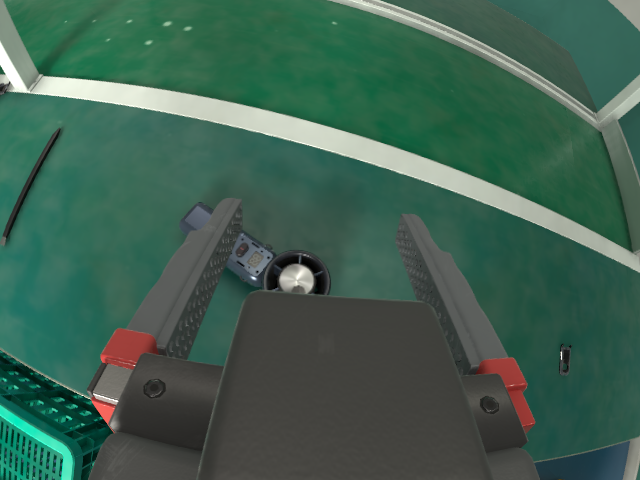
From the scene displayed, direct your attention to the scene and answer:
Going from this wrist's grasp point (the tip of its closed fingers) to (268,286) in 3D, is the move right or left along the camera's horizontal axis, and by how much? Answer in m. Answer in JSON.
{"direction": "left", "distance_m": 0.043}

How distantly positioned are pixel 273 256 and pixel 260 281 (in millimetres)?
26

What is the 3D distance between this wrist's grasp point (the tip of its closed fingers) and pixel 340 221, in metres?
0.20

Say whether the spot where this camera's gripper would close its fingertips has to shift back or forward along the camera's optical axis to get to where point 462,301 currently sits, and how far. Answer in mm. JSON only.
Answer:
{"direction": "back", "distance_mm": 65}

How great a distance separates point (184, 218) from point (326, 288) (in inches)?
6.18

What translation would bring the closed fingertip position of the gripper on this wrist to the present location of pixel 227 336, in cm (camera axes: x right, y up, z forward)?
(-9.1, -10.4, 13.4)

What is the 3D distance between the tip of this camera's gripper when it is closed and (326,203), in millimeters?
207

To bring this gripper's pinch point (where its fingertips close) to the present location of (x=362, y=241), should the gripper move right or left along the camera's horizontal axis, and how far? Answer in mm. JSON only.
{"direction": "right", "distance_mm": 47}

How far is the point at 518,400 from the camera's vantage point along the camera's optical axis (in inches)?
2.67

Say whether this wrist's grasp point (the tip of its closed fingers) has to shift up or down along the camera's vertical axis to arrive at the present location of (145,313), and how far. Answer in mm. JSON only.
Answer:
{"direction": "down", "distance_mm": 31}

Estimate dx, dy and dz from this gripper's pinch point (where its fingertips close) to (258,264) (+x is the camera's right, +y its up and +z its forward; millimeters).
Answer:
(-56, -32, 127)

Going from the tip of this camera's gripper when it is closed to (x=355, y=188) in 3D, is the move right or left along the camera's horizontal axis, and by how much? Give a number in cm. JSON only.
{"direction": "right", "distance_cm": 4.2}

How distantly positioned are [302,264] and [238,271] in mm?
63

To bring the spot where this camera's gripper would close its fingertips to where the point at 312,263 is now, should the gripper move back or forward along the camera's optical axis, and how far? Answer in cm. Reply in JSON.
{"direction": "forward", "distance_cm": 11.9}

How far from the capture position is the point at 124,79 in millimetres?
391

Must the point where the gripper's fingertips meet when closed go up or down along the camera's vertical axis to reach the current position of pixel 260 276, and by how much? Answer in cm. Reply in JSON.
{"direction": "down", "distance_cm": 4.3}

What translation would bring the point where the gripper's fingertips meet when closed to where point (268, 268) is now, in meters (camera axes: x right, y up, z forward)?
(-0.044, -0.034, 0.105)

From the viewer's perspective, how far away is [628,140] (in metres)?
1.68

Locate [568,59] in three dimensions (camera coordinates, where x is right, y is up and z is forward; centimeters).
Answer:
(81.0, 58.8, 74.1)

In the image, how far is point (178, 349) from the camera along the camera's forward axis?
0.277ft
